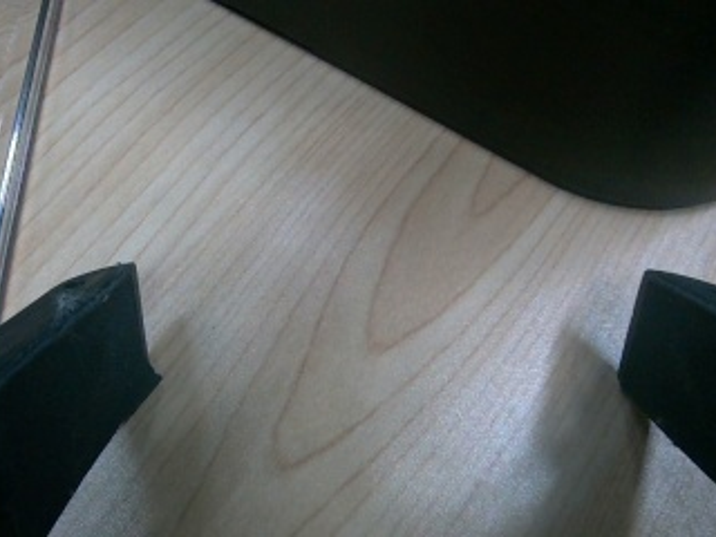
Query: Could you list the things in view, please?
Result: Gripper fingers, wood-grain surface, black rounded object, shiny clear-looking edge.
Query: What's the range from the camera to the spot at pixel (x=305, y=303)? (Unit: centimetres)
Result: 10.1 cm.
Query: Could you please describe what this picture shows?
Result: Two dark gripper fingers are poised over a light wood-grain surface, with a large black object with a rounded corner at the top and a shiny, clear-looking edge at the left.
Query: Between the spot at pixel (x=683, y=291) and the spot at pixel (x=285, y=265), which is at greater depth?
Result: The spot at pixel (x=285, y=265).
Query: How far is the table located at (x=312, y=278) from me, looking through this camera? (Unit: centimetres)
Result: 10.3 cm.
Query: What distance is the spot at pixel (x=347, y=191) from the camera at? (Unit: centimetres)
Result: 11.3 cm.
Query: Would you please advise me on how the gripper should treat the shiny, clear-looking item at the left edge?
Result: Gently, avoiding scratches or knocks.
